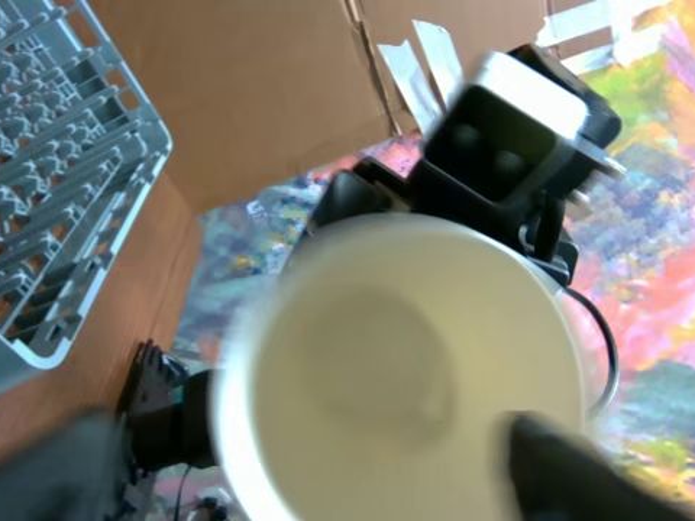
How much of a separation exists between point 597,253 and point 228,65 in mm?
844

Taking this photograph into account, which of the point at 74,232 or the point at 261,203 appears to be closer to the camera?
the point at 74,232

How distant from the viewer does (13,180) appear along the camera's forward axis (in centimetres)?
45.9

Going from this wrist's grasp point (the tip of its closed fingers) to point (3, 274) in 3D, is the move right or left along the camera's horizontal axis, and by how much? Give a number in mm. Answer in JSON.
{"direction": "left", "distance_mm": 316}

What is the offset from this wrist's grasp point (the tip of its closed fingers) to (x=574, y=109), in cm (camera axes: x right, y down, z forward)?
(8.9, -8.8, 7.9)

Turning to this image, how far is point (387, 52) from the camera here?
834mm

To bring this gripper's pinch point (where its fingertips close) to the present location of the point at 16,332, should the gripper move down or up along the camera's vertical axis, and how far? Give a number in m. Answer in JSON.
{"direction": "down", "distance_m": 0.028}

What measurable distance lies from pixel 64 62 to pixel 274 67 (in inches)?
13.26

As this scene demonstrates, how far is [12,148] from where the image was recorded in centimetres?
48.4

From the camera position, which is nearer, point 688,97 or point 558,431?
point 558,431

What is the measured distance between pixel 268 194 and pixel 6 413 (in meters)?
0.636

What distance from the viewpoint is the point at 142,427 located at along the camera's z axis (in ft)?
1.533

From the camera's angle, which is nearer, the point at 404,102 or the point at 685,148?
the point at 404,102

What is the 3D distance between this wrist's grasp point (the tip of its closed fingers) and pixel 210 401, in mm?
385

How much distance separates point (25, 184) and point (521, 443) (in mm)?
554

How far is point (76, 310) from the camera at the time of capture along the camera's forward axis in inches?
15.21

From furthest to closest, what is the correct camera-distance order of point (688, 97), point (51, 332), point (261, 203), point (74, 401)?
point (688, 97) → point (261, 203) → point (74, 401) → point (51, 332)

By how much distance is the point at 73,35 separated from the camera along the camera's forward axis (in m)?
0.609

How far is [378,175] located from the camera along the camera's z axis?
0.217m

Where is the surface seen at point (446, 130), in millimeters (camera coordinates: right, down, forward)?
(37, -50, 184)

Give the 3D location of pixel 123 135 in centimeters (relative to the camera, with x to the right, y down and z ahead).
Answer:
(-32.9, -18.4, 66.5)

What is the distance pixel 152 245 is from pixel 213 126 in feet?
0.853

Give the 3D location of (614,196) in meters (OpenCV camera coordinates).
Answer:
(0.564, -0.137, 1.042)

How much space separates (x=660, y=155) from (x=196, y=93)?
951 mm

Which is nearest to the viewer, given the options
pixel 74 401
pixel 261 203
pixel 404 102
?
pixel 74 401

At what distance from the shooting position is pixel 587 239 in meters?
1.049

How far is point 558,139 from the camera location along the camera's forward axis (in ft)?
0.549
